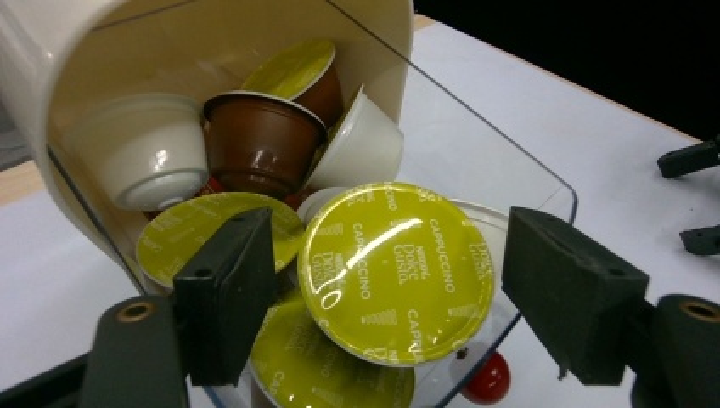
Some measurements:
Tell me how far into the scene the surface at (185, 327) sits, measured from the camera. Use a full sentence. The surface at (185, 327) appears at a camera distance of 6.5cm.
Tell me how far into the scene the surface at (112, 177) sits, measured from the camera. Use a full sentence. The surface at (112, 177) appears at a camera distance of 13.0cm.
Tell me how far into the scene the surface at (360, 121) sits, measured from the camera. Use a full sentence. The surface at (360, 121) appears at a camera distance of 14.1cm.
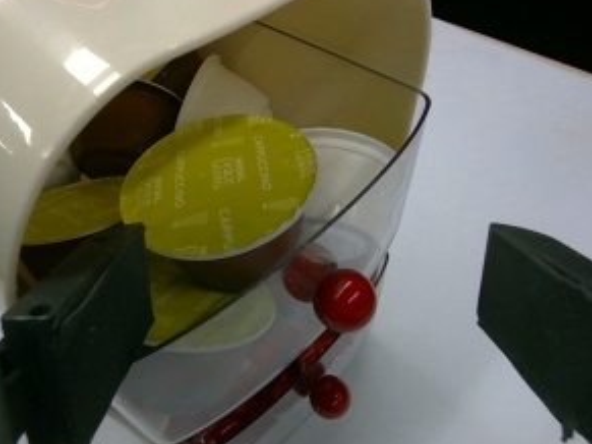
Tell me how far into the scene the surface at (564, 202) sits, measured from the camera. Use a full sentence. The surface at (564, 202) appears at a camera distance of 32.9cm.
Tell me how far into the scene the surface at (546, 361) sits, measured from the camera. Use a full sentence. The surface at (546, 361) appears at a camera distance of 7.7cm.
Tell me how far into the scene the surface at (298, 80) sits, measured from the camera. Use a full sentence. The surface at (298, 80) appears at a camera distance of 16.7cm.
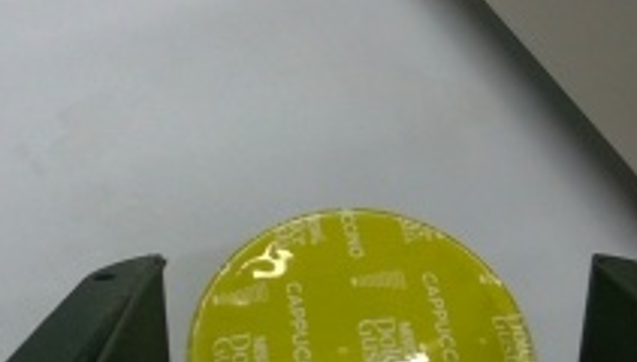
Tell me how far into the scene the surface at (1, 357) sits, measured from the camera. Use a full sentence. The surface at (1, 357) appears at a camera distance of 12.9cm.
Tell me how far into the scene the surface at (76, 143) sits, measured from the camera. Use a full sentence. The surface at (76, 143) appears at a camera distance of 16.7cm.
Tell me how far into the scene the surface at (152, 152) sits, measured from the camera. Use a full sentence. The surface at (152, 152) appears at a camera distance of 16.7cm.
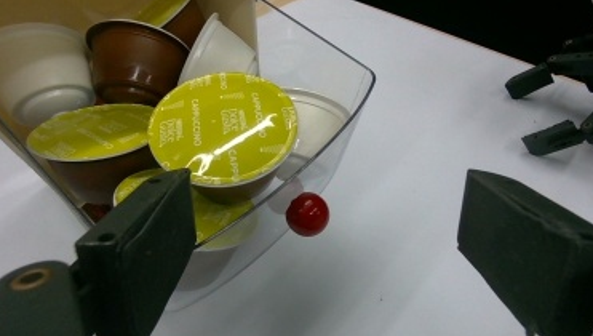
Tell me how far into the scene the surface at (309, 4) sits, measured from the camera. Use a full sentence. The surface at (309, 4) appears at a camera distance of 54.8cm.
Tell me how far into the scene the surface at (288, 108) sits, measured from the camera. Use a full sentence. The surface at (288, 108) appears at a camera distance of 12.9cm.
Tell me how far into the scene the surface at (138, 69) sits, measured from the camera. Use a full sentence. The surface at (138, 69) appears at a camera distance of 16.2cm.
